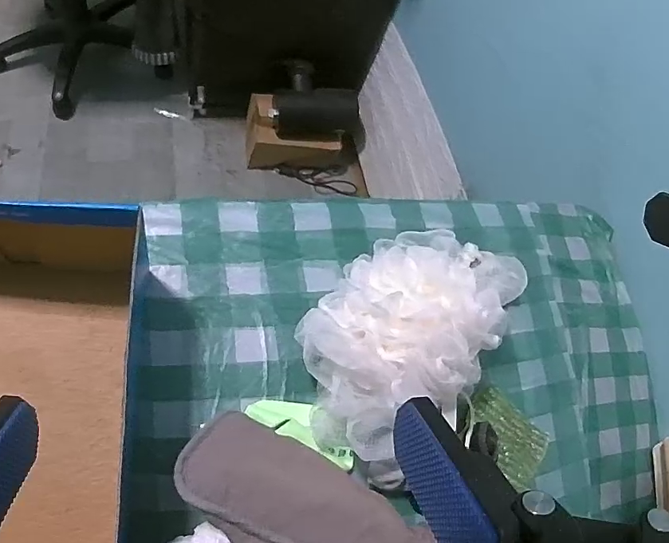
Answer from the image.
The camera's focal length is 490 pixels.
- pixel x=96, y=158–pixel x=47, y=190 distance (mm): 164
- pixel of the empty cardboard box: x=9, y=359
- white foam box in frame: no
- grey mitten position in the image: x=297, y=510
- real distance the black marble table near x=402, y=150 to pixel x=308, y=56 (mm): not in frame
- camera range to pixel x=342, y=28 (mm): 1101
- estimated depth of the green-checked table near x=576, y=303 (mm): 531
